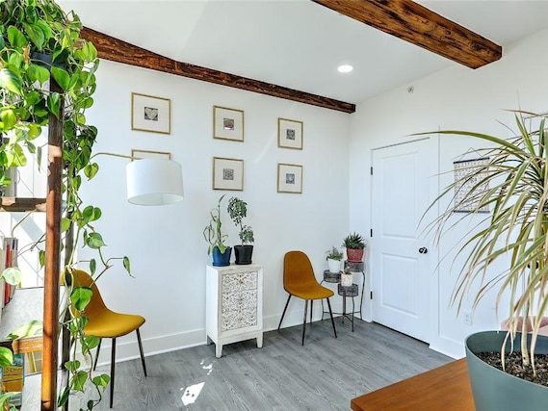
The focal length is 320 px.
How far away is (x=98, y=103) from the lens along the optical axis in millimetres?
2788

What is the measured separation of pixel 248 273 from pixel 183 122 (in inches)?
62.8

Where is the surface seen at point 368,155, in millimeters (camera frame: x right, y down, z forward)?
(1164, -616, 3911)

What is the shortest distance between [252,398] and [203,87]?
2791 mm

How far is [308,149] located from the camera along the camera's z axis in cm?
388

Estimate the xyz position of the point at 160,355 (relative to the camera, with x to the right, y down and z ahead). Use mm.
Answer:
(-1027, 1362, 2940)

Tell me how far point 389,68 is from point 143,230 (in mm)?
2779

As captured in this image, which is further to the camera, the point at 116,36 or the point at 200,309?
the point at 200,309

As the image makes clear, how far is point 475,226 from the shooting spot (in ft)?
8.33

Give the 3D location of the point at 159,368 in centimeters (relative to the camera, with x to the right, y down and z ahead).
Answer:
(-95, 136, 271)

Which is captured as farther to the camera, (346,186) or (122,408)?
(346,186)

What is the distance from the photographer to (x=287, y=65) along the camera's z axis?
10.0 feet

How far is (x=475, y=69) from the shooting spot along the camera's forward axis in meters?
2.80

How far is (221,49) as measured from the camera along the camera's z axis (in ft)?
9.08

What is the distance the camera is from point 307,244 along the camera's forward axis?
3.85 metres

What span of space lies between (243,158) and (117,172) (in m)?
1.21

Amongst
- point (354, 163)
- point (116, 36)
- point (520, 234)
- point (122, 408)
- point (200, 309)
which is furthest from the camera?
point (354, 163)

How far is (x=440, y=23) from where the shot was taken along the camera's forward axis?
2210mm

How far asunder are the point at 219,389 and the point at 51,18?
244cm

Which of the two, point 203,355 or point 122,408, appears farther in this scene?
point 203,355

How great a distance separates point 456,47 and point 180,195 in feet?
7.67

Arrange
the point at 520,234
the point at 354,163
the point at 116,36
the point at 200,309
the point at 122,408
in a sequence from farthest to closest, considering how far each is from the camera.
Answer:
the point at 354,163 → the point at 200,309 → the point at 116,36 → the point at 122,408 → the point at 520,234

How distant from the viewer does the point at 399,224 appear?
11.5 feet
